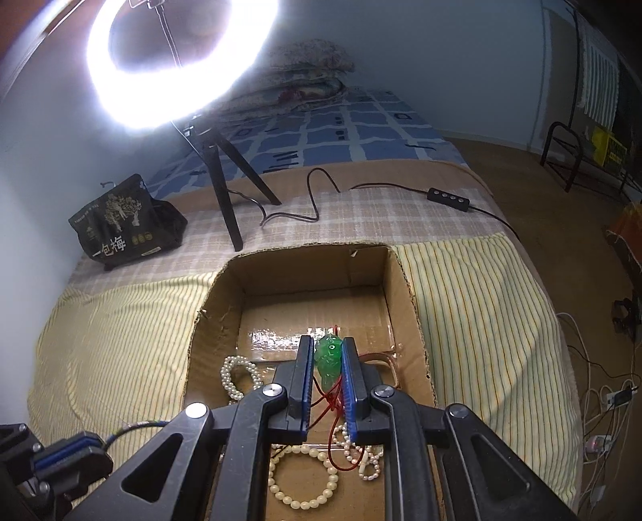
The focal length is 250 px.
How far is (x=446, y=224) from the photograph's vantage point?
317 millimetres

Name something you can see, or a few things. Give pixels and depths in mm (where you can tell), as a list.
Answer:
- green pendant (329, 359): 114 mm
- bead bracelet (305, 477)
- box (305, 251): 231 mm
- inline controller (447, 199): 338 mm
- red cord (335, 441)
- bangle (137, 427)

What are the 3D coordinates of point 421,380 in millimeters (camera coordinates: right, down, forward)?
(70, 72, 155)

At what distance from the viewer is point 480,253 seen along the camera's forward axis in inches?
10.58

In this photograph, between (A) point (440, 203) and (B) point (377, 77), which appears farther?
(B) point (377, 77)

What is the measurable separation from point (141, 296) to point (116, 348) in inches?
3.65

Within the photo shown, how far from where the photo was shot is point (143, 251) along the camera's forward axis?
1.169 feet

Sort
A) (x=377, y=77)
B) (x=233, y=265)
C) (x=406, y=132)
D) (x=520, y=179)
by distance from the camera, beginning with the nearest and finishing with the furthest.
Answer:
(x=233, y=265) < (x=406, y=132) < (x=520, y=179) < (x=377, y=77)

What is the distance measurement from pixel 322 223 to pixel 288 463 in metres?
0.302

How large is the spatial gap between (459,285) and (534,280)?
0.117 m

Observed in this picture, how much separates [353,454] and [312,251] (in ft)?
0.608

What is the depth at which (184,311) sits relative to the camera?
281mm

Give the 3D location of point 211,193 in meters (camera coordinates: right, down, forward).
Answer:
(-0.238, -0.181, 0.466)

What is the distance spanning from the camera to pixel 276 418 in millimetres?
70

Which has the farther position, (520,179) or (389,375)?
(520,179)

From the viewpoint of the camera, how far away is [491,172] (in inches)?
39.74

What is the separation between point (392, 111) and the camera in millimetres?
775

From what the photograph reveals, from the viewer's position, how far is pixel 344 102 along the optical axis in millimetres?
895
